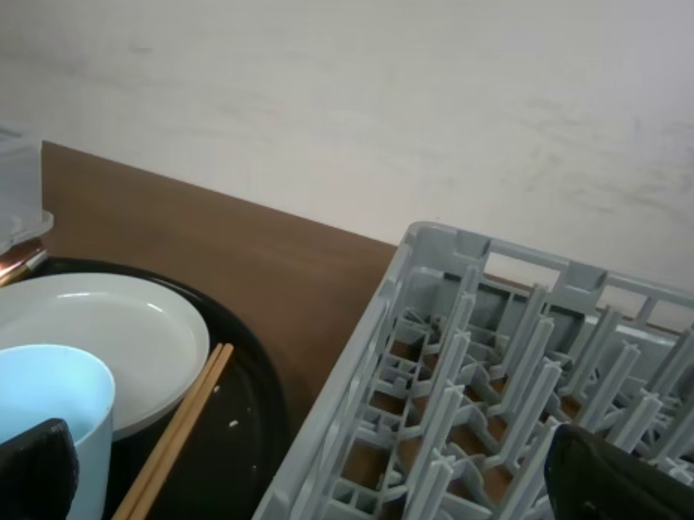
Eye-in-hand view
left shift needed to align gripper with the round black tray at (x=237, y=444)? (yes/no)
yes
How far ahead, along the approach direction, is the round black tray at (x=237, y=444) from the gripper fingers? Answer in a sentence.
The round black tray at (x=237, y=444) lies ahead of the gripper tips, along the gripper axis, by 16.5 cm.
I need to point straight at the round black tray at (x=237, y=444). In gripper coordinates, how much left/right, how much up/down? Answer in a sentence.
In the gripper's frame, pointing the fingers straight at the round black tray at (x=237, y=444) calls for a shift of 4.4 cm to the left and 16.2 cm down.
